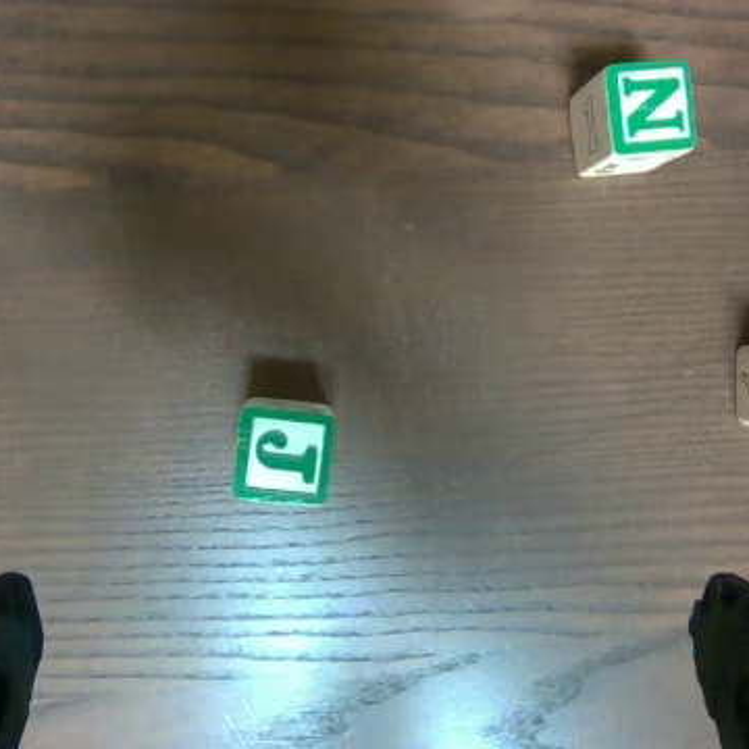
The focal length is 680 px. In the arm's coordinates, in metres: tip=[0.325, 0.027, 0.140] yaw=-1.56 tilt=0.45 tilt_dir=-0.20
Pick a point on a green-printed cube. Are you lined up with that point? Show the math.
Green-printed cube: pixel (283, 448)
Spot straight below the gripper: (321, 475)
Gap right in the image: about -0.012 m
Gap up in the image: about 0.008 m
Image right, in the arm's axes = (cos(yaw), sin(yaw)) = (cos(-1.56), sin(-1.56)) = (0.011, -1.000)
Image up, in the arm's axes = (-sin(yaw), cos(yaw)) = (1.000, 0.011)
Move = gap right * image right + gap up * image up = -0.012 * (0.011, -1.000) + 0.008 * (1.000, 0.011) = (0.008, 0.012) m
Goal = tip + move = (0.325, 0.027) + (0.008, 0.012) = (0.333, 0.039) m
Distance to move = sqrt(0.008^2 + 0.012^2) = 0.014 m
Lined up (within 0.02 m)? 0.014 < 0.02, so yes
